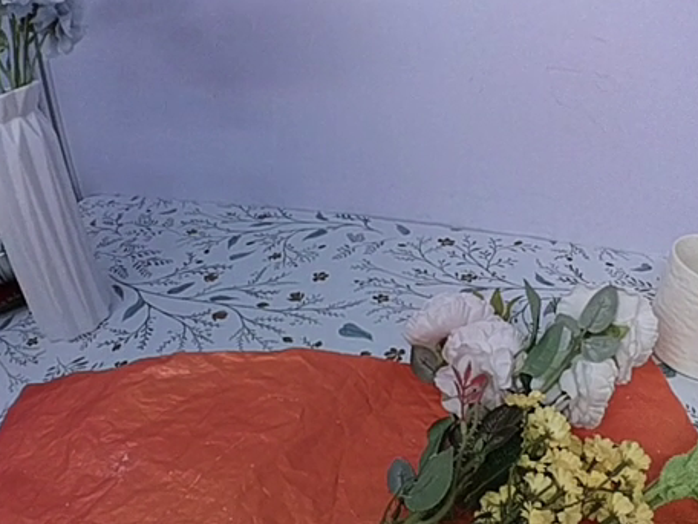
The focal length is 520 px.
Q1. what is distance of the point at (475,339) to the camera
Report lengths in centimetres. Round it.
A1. The camera is 33 centimetres from the point at (475,339).

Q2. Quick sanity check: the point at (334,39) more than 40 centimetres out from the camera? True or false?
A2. True.

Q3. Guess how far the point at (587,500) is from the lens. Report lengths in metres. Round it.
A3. 0.23 metres or so.

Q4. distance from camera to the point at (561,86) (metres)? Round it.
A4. The camera is 0.47 metres from the point at (561,86).

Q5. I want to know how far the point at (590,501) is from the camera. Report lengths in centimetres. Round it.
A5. Around 23 centimetres.

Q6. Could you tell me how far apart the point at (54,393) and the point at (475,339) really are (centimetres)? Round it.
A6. Just about 33 centimetres.

